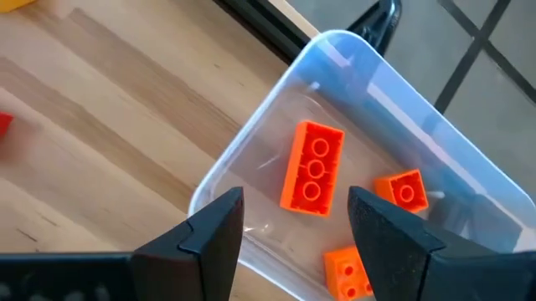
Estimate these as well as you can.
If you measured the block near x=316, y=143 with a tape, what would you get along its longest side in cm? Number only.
6.5
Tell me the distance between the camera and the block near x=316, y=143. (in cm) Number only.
20.1
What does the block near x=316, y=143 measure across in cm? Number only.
3.5
